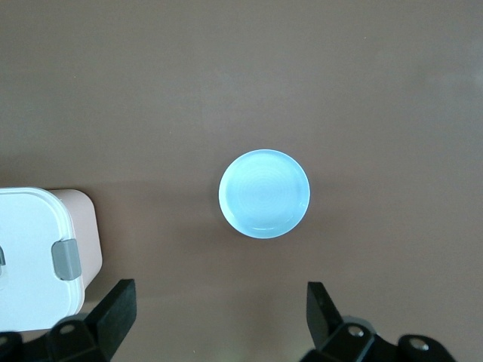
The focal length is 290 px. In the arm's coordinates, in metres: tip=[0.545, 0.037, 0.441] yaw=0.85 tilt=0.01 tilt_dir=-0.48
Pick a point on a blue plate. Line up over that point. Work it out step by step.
Blue plate: at (264, 193)
Spot straight below the gripper: (235, 184)
Gap right in the image ≈ 0.060 m
Gap up in the image ≈ -0.021 m
Image right, in the arm's axes = (cos(yaw), sin(yaw)) = (cos(0.85), sin(0.85)) = (0.660, 0.751)
Image up, in the arm's axes = (-sin(yaw), cos(yaw)) = (-0.751, 0.660)
Move = gap right × image right + gap up × image up = 0.060 × (0.660, 0.751) + (-0.021) × (-0.751, 0.660) = (0.055, 0.031) m
Goal = tip + move = (0.545, 0.037) + (0.055, 0.031) = (0.600, 0.068) m
Distance to move = √(0.055² + 0.031²) = 0.063 m
Lined up already (within 0.02 m)? 0.063 ≥ 0.02, so no
